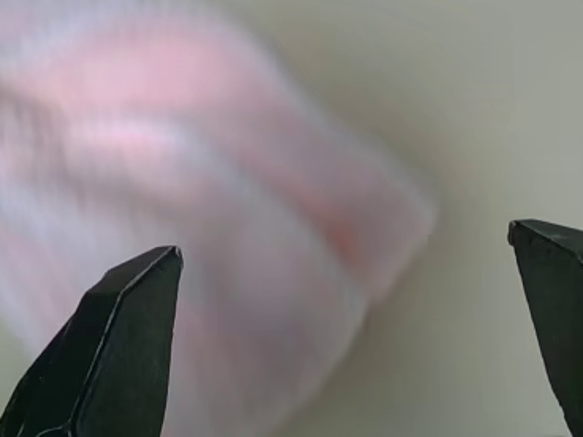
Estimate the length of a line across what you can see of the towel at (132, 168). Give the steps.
Physical size ≈ 16.2 cm
Endpoints: (1, 316), (250, 35)
Size in the image = √((250 - 1)² + (316 - 35)²) = 375 px
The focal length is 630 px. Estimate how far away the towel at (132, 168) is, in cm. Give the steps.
Depth = focal length · physical size / size in the image = 630 · 16.2 / 375 = 27.2 cm
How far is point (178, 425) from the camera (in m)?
0.22
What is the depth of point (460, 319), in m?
0.23
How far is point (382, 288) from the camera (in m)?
0.23
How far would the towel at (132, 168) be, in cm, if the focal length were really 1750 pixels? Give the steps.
Depth = focal length · physical size / size in the image = 1750 · 16.2 / 375 = 75.6 cm
